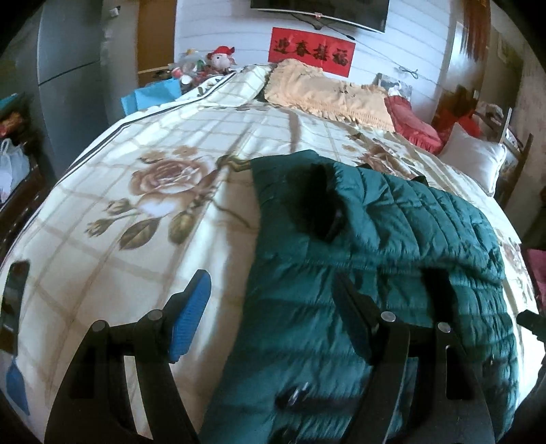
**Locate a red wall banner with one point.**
312,51

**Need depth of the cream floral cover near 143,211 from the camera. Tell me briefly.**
Roughly 271 mm.

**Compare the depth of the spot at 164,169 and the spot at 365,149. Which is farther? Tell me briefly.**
Farther: the spot at 365,149

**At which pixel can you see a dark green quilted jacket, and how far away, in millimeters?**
375,259, 199 mm

